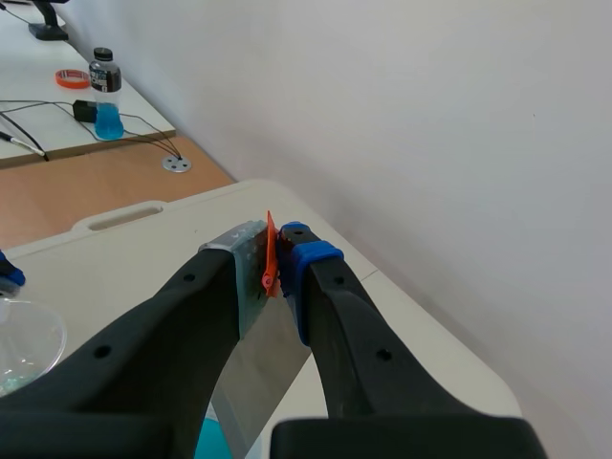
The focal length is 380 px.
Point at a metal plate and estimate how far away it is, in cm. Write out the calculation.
Pixel: (170, 163)
Opposite edges: (161, 162), (190, 166)
Apparent span = sqrt((190 - 161)^2 + (166 - 162)^2) = 29 px
Real span ≈ 7.3 cm
Depth = focal length * real span / apparent span = 380 * 7.3 / 29 = 95.7 cm
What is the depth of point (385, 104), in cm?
63.4
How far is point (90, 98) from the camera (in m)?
1.080
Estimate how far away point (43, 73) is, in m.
1.115
